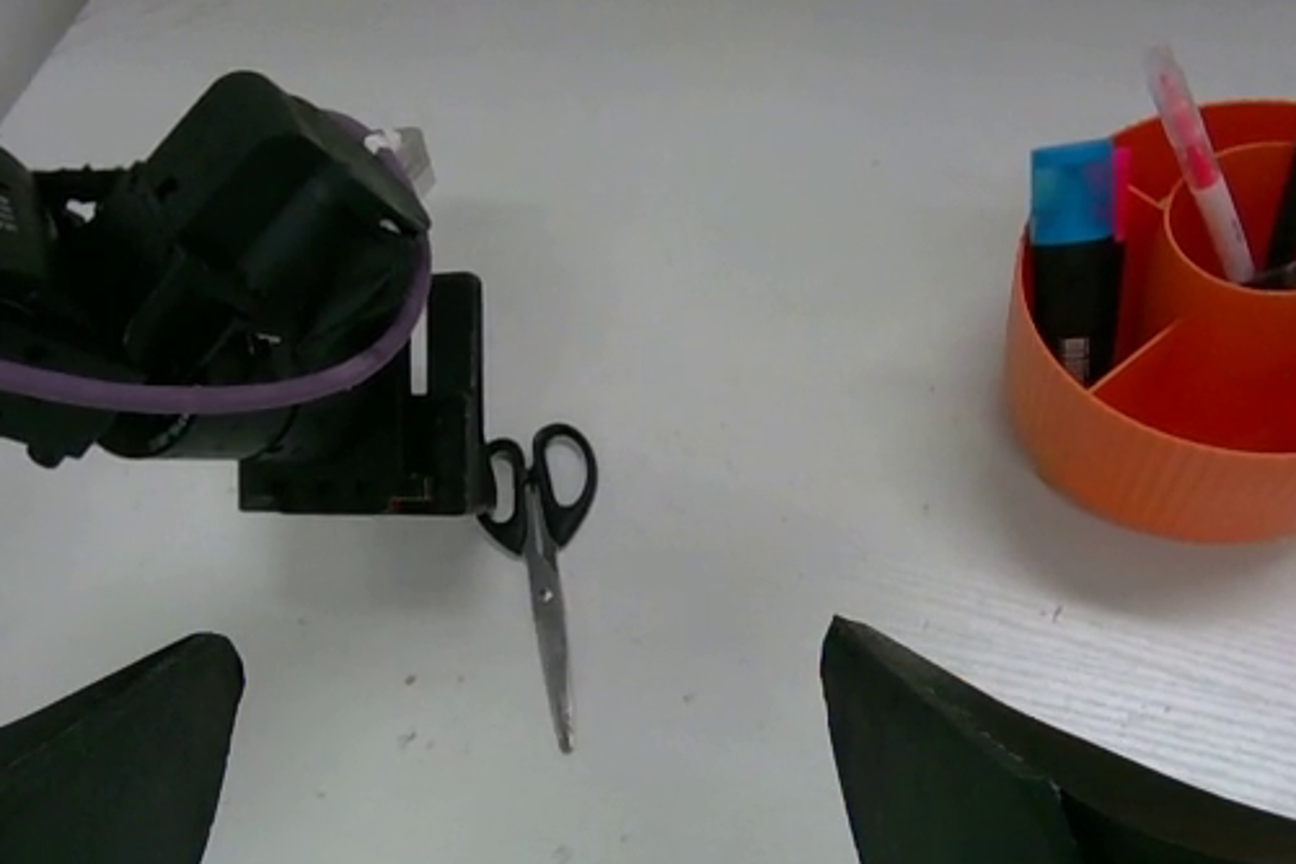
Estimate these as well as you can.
Horizontal move in the image needed to bring the blue cap at (1072, 174) to the scissors: left.
From the camera's view, relative to the round orange organiser at (1235, 425), the scissors is on the left.
Vertical direction in the photo, the blue cap at (1072, 174) to the round orange organiser at (1235, 425): down.
Toward the blue cap at (1072, 174), the scissors must move in the image in this vertical direction: up.
